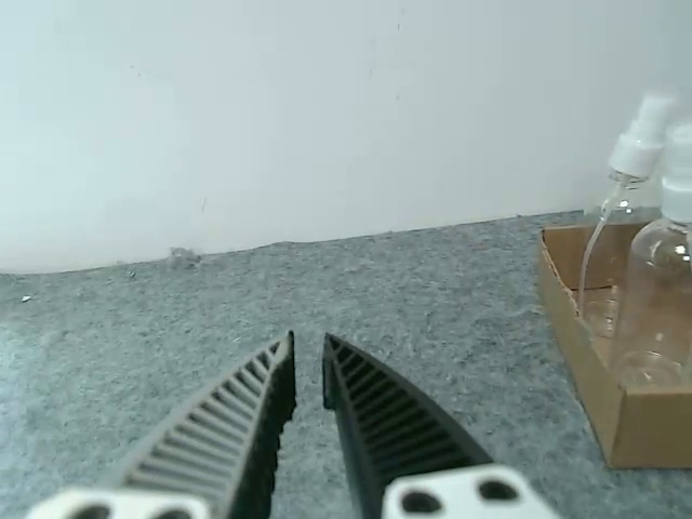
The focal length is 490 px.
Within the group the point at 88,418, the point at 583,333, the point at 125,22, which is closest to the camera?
the point at 583,333

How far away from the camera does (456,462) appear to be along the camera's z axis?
82 mm

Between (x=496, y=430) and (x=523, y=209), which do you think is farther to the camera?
(x=523, y=209)

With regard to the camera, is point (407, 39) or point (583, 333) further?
point (407, 39)

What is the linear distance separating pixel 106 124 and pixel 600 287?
0.436m

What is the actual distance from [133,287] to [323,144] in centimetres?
22.7

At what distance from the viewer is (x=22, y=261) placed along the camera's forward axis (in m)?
0.520

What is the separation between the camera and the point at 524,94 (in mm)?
424

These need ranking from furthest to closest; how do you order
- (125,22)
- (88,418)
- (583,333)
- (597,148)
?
(597,148) → (125,22) → (88,418) → (583,333)

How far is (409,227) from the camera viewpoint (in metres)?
0.490

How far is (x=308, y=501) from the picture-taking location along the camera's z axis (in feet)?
0.809

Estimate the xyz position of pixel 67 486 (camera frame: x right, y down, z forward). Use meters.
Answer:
(-0.157, 0.127, 0.276)

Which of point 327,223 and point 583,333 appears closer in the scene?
point 583,333

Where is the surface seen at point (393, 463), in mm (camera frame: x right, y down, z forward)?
(8, 35, 84)

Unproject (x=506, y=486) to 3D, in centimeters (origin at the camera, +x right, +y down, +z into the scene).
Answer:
(2.5, 3.4, 7.5)

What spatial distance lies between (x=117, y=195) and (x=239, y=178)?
12.3 centimetres

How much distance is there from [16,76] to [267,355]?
451 millimetres

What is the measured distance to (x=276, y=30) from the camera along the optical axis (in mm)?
405

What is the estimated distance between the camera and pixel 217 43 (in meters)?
0.411

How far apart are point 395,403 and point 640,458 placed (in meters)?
0.196

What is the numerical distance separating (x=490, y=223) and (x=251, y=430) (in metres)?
0.428

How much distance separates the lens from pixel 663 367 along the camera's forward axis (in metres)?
0.280

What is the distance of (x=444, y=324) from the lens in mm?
353
